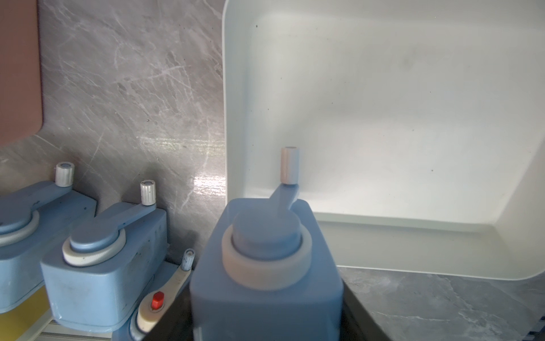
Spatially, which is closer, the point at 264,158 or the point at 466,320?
the point at 264,158

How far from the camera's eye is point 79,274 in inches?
5.08

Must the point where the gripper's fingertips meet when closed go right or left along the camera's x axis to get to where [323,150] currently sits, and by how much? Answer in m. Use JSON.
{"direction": "right", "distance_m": 0.050}

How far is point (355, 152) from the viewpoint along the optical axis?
17.0cm

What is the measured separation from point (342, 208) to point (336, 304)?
134mm

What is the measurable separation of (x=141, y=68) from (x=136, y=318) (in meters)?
0.195

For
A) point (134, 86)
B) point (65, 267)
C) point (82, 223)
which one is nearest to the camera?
point (65, 267)

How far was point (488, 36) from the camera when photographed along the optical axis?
138mm

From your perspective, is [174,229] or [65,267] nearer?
[65,267]

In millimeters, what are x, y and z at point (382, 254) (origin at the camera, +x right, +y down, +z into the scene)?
(107, 75, 176)

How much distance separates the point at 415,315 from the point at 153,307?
0.303 meters

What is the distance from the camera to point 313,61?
14.7 cm

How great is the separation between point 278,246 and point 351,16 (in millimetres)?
154

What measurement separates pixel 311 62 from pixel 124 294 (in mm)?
220

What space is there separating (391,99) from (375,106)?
0.013 meters

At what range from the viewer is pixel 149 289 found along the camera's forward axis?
0.598 ft

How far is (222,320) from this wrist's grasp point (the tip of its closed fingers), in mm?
38

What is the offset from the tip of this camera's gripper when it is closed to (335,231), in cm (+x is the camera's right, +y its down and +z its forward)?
(7.0, 1.1, 10.1)

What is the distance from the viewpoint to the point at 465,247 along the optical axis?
0.185m

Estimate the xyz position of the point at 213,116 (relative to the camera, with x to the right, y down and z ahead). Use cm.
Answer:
(-4.7, -4.1, 16.7)

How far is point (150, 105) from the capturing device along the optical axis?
0.166 m

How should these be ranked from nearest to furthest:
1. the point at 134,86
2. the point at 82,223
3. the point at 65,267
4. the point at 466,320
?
1. the point at 65,267
2. the point at 134,86
3. the point at 82,223
4. the point at 466,320

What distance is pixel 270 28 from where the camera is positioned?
0.141 meters

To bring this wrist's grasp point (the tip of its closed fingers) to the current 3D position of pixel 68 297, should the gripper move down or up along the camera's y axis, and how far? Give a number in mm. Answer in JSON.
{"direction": "down", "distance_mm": 36}

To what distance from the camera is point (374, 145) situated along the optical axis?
0.548 ft

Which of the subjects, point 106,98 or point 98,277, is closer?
point 98,277

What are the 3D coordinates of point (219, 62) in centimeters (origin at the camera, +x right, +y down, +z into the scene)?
(-3.8, -7.8, 15.3)
